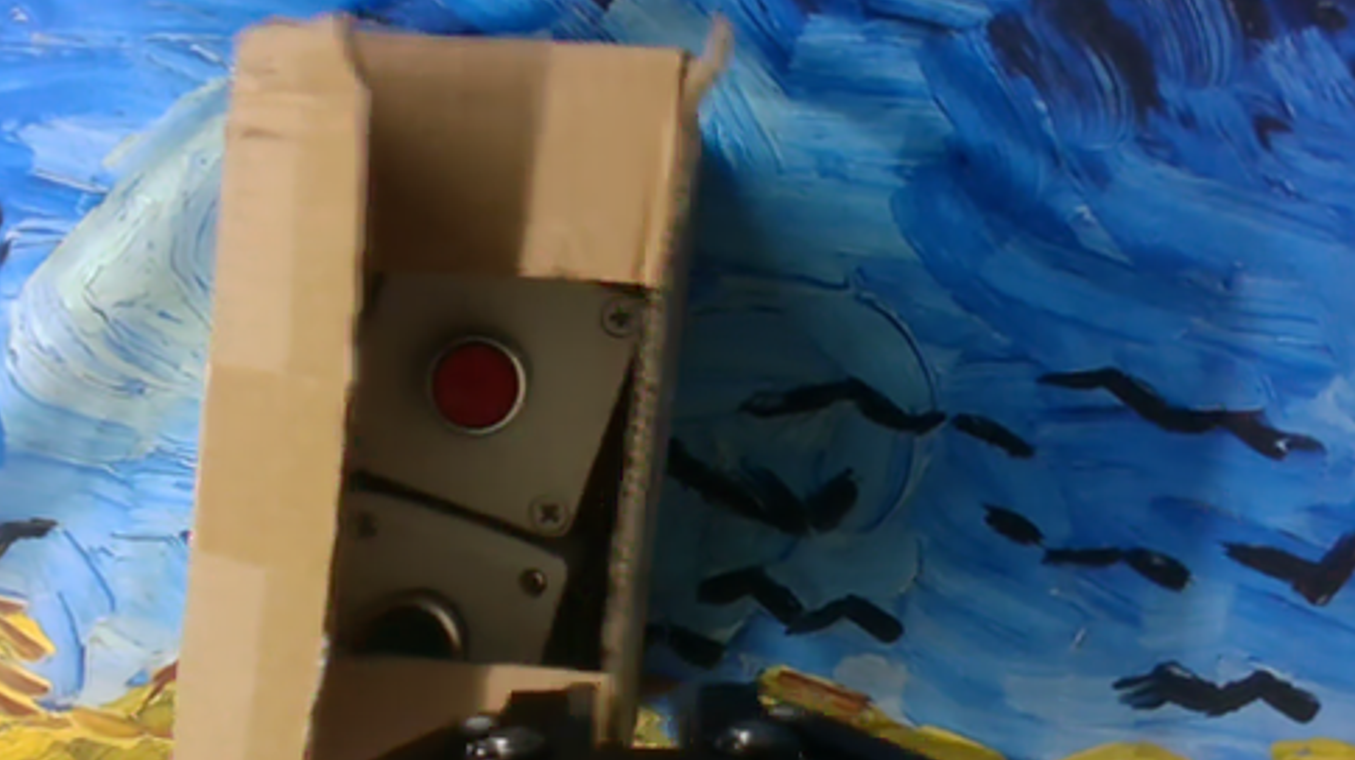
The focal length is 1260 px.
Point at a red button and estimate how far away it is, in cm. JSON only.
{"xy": [481, 384], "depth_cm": 34.3}
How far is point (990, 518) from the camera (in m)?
0.429
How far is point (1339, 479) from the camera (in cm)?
42.6
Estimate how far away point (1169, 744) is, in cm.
43.0
